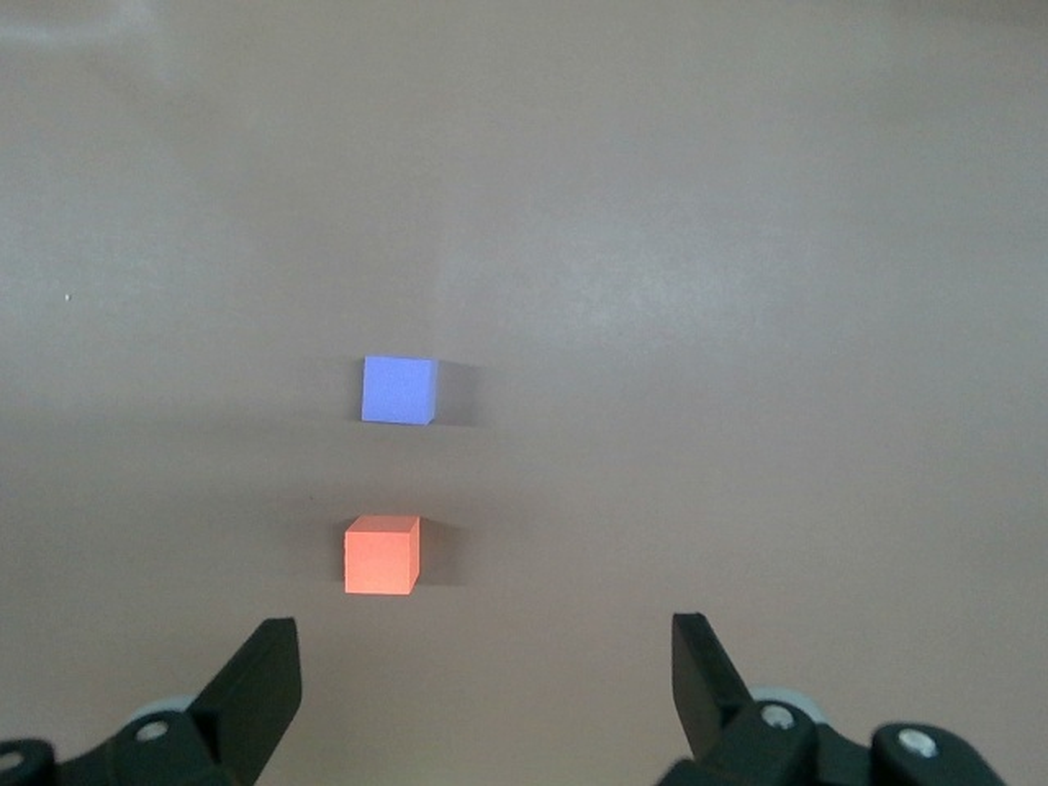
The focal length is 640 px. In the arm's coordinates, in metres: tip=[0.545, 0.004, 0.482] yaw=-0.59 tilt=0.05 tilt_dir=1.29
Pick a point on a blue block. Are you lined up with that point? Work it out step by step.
Blue block: at (398, 383)
Going straight down, the gripper lands at: (519, 420)
Error right in the image ≈ -0.108 m
Error up in the image ≈ 0.042 m
Image right, in the arm's axes = (cos(yaw), sin(yaw)) = (cos(-0.59), sin(-0.59)) = (0.831, -0.556)
Image up, in the arm's axes = (-sin(yaw), cos(yaw)) = (0.556, 0.831)
Move = error right * image right + error up * image up = -0.108 * (0.831, -0.556) + 0.042 * (0.556, 0.831) = (-0.066, 0.095) m
New position = tip + move = (0.545, 0.004) + (-0.066, 0.095) = (0.479, 0.099) m
Length of the move = sqrt((-0.066)^2 + 0.095^2) = 0.116 m
Lined up (within 0.02 m)? 0.116 >= 0.02, so no
